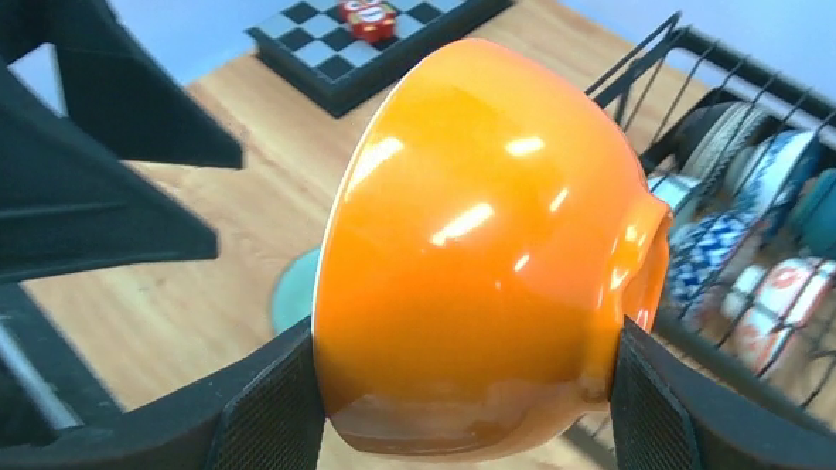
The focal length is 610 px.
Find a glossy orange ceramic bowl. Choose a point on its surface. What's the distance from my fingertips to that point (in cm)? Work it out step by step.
Where the fingertips would meet: at (471, 325), depth ≈ 14.9 cm
Glossy orange ceramic bowl: at (494, 245), depth ≈ 11.9 cm
Forward = object depth - fingertip depth = 11.9 - 14.9 = -3.0 cm
Right of the fingertips ≈ 0.6 cm
Down from the fingertips ≈ -1.9 cm
Distance = √(forward² + right² + down²) = √((-3.0)² + 0.6² + (-1.9)²) = 3.6 cm
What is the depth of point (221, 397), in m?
0.092
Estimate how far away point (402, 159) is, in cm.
12.1
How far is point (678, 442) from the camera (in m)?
0.086
